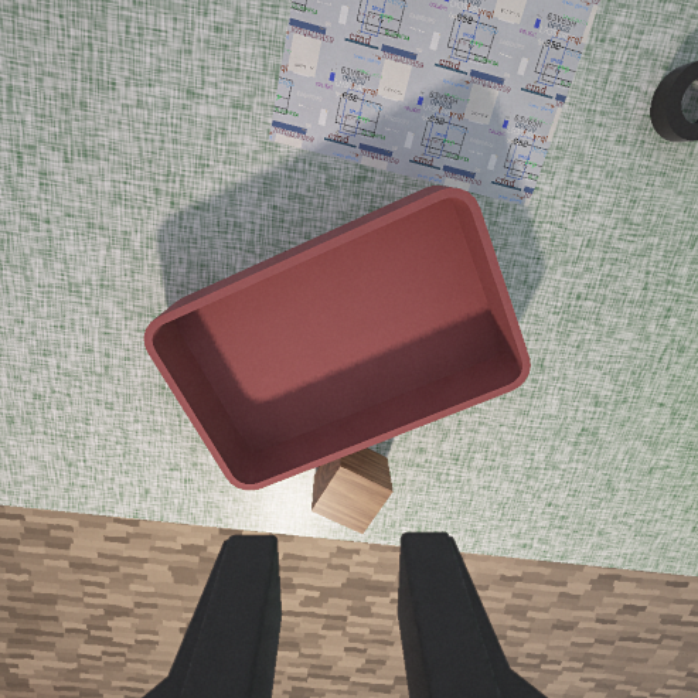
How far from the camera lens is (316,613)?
1.353 metres

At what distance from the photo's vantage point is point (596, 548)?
1.666 feet

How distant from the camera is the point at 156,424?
44.6 cm

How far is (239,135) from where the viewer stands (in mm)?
363

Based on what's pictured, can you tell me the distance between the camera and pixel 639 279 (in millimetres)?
408

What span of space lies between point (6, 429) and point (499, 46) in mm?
524

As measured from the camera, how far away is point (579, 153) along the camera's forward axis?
373mm

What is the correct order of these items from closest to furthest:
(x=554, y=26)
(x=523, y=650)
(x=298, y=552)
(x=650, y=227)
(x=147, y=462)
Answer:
(x=554, y=26) < (x=650, y=227) < (x=147, y=462) < (x=298, y=552) < (x=523, y=650)

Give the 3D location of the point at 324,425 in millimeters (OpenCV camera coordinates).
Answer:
(-22, 71, 446)

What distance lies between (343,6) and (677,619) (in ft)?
5.724

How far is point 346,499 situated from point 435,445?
102 mm

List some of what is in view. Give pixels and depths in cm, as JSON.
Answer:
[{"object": "cube", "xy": [353, 489], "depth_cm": 41.3}, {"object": "bin", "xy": [344, 340], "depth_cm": 41.8}]

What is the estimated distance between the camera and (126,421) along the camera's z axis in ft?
1.456

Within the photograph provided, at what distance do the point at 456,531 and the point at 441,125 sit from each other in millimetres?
382

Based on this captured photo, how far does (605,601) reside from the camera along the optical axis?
4.465 ft

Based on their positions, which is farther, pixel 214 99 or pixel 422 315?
pixel 422 315

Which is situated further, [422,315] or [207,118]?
[422,315]

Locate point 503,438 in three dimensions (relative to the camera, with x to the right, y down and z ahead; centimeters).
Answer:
(14.6, 8.5, 45.9)
